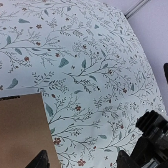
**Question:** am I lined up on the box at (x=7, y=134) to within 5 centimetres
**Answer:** No

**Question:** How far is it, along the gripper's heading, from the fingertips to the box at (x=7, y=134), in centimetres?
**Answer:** 7 centimetres

